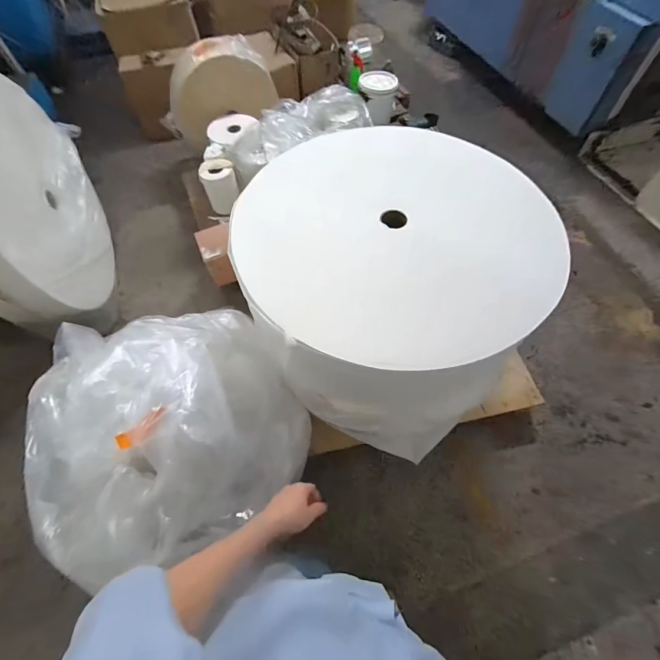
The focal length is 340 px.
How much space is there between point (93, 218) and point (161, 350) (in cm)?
121.6

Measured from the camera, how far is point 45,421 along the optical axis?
809mm

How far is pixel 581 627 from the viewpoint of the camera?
0.990 metres

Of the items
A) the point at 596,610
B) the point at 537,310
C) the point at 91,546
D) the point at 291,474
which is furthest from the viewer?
the point at 596,610

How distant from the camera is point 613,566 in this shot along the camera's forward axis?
3.567 ft

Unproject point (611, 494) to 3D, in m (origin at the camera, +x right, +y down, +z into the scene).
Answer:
(0.964, 0.564, 1.152)

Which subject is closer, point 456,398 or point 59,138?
point 456,398

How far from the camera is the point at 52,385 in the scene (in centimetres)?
86.4

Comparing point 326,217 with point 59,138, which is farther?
point 59,138

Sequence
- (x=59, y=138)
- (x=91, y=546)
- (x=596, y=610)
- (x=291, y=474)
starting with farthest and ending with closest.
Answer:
(x=59, y=138), (x=596, y=610), (x=291, y=474), (x=91, y=546)

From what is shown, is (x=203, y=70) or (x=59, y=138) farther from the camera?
(x=203, y=70)

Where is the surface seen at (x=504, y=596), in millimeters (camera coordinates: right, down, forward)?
(553, 843, 1063)

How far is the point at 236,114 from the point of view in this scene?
1.870 metres

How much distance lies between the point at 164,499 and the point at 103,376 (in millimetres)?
363

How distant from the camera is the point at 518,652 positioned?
101.4 centimetres

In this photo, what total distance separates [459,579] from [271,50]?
3.059 m

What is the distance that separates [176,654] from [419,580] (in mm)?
1244

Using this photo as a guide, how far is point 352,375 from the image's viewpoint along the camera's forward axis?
4.698 feet

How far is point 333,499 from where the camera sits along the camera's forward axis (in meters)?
1.319

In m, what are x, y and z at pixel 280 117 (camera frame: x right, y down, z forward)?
(-0.270, -1.165, 1.844)

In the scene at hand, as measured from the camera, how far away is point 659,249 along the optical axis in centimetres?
197.4

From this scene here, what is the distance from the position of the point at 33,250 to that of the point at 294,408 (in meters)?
1.232

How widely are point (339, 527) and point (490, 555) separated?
0.527 metres
